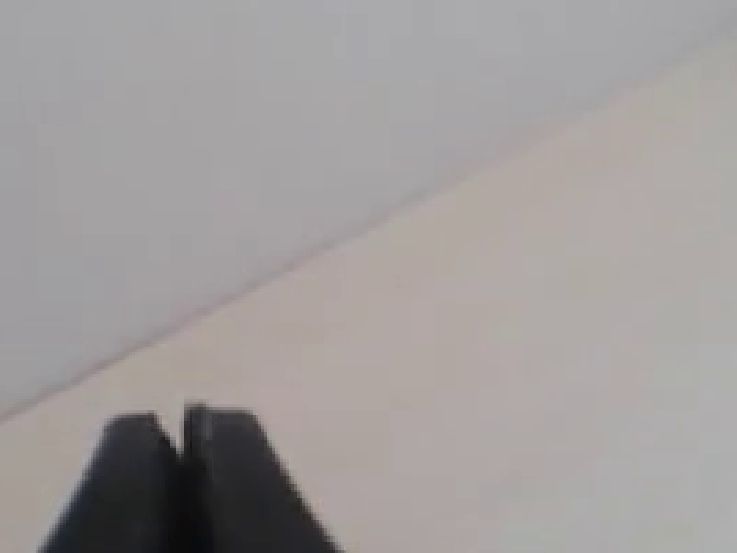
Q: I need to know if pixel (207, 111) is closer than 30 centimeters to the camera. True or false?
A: False
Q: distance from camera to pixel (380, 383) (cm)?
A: 54.3
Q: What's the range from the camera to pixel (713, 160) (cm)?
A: 74.2
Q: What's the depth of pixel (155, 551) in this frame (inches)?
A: 3.6
